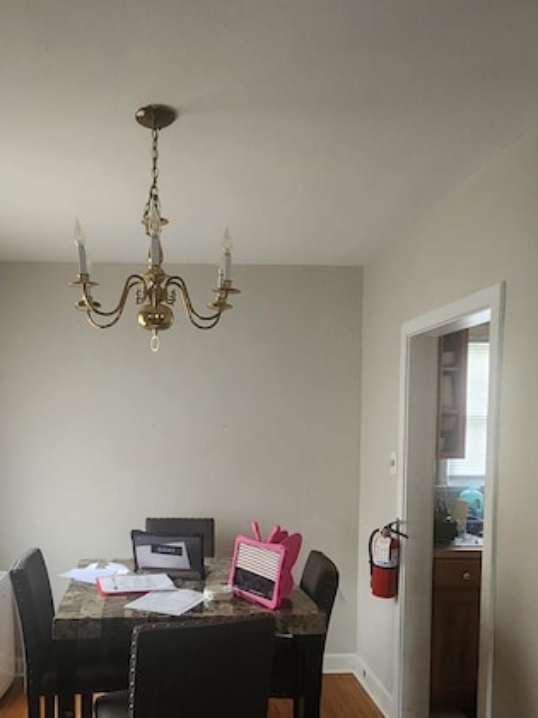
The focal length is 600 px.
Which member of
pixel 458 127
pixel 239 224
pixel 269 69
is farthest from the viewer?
pixel 239 224

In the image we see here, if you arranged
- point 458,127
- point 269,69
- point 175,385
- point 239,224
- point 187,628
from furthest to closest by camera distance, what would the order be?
point 175,385 → point 239,224 → point 458,127 → point 269,69 → point 187,628

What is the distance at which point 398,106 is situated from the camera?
2004mm

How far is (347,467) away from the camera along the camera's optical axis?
368 cm

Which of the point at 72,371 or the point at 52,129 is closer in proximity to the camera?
the point at 52,129

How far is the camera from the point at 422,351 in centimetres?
304

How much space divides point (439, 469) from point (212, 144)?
256 centimetres

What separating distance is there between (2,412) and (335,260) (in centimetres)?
215

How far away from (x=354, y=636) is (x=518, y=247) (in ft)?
8.16

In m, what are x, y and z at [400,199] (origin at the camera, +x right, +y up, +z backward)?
(0.52, 0.63, -2.78)

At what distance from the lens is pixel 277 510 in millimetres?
3575

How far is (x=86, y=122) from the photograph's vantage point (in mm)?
1964

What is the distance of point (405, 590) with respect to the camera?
292 centimetres

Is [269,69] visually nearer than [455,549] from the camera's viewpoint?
Yes

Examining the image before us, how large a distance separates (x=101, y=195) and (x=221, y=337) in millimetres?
1272

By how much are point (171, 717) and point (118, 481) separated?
216 centimetres

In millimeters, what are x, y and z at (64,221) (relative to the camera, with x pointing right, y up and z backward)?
(-979, 621, -2863)

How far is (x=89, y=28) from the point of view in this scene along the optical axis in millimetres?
1532

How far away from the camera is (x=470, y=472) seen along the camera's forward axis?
395 cm

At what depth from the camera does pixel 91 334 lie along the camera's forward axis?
11.5 feet

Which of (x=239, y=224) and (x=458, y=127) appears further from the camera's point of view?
(x=239, y=224)

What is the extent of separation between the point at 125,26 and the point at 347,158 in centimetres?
102

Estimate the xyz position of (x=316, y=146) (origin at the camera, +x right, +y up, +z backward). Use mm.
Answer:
(139, 688, -2238)
